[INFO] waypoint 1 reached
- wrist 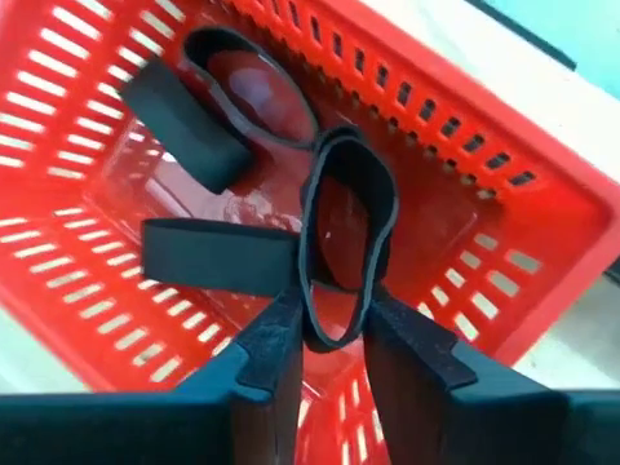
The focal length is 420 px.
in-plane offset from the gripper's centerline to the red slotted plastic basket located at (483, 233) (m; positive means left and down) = (-0.046, -0.011)
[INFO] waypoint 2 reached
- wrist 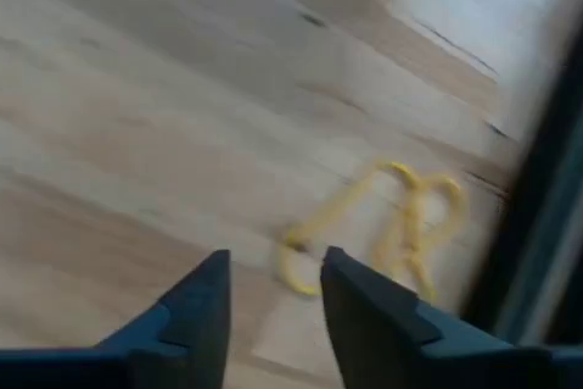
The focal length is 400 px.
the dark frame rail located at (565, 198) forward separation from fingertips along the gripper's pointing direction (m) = 0.068
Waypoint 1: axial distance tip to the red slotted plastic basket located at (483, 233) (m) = 0.023
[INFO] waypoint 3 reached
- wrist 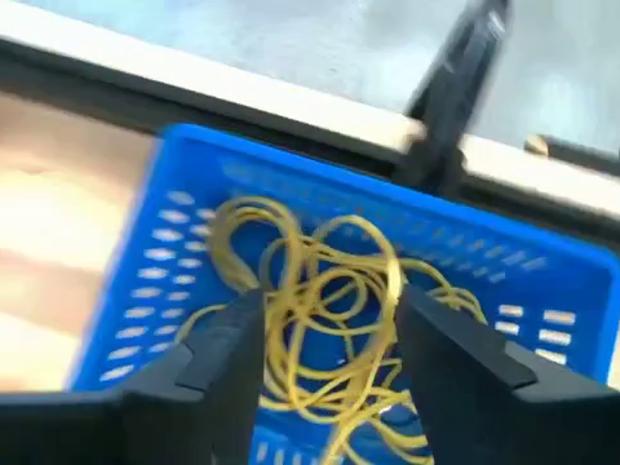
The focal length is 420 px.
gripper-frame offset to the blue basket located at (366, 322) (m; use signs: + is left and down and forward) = (-0.018, 0.040, 0.053)
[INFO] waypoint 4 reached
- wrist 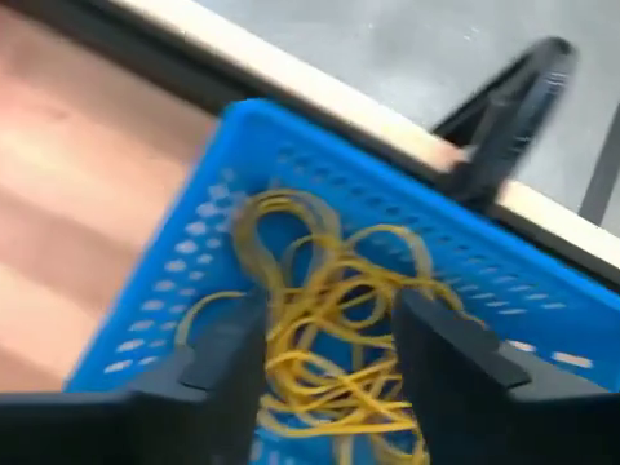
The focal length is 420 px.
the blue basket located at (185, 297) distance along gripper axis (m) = 0.046
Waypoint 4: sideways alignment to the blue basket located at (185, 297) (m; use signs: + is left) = 0.053
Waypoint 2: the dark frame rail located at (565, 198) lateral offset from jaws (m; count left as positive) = -0.133
